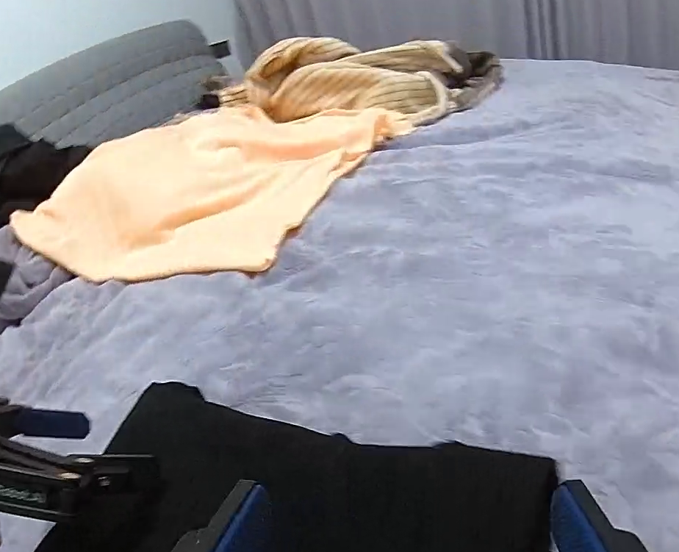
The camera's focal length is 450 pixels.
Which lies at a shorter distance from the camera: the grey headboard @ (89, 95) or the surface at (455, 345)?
the surface at (455, 345)
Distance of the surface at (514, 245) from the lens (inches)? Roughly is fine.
about 16 in
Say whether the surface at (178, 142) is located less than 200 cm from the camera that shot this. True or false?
true
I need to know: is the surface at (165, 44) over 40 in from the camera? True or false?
true
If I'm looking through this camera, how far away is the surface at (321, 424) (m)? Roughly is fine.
about 0.29 m
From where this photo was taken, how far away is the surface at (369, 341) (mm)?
about 346 mm
